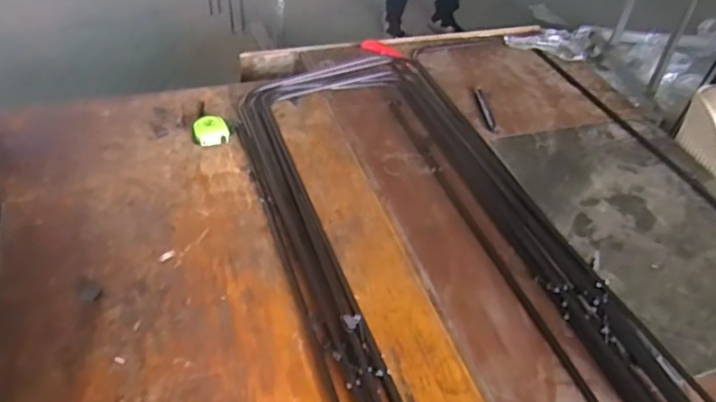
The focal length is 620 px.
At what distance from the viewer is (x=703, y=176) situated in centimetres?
125.6

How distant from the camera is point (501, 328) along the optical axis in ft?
2.917

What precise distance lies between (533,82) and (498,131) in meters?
0.245

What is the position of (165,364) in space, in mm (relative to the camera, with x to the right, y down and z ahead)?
(-253, 215, 809)

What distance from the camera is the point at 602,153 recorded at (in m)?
1.256

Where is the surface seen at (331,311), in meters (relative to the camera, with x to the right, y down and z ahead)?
(-0.038, 0.156, 0.871)

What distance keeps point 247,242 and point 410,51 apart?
73.3cm

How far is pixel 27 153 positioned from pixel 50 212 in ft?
0.570

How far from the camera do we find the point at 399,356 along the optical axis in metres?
0.845

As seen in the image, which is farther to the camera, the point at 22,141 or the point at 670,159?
the point at 670,159

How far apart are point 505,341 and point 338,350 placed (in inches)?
9.44

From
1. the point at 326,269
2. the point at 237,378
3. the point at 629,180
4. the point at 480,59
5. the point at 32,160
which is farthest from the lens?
the point at 480,59

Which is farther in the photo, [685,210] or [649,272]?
[685,210]

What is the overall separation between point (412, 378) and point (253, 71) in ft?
2.858

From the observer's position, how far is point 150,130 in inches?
45.42

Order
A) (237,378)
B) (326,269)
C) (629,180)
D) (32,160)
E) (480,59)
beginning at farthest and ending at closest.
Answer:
(480,59) > (629,180) > (32,160) > (326,269) > (237,378)

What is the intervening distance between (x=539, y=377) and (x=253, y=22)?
2.269 m

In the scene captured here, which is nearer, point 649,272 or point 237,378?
point 237,378

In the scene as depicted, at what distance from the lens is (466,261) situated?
3.235ft

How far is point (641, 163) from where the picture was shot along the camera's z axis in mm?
1244

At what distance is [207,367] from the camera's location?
2.670 ft

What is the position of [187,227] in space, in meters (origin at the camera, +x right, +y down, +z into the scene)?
(-0.274, 0.043, 0.987)

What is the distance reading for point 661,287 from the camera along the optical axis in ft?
3.290
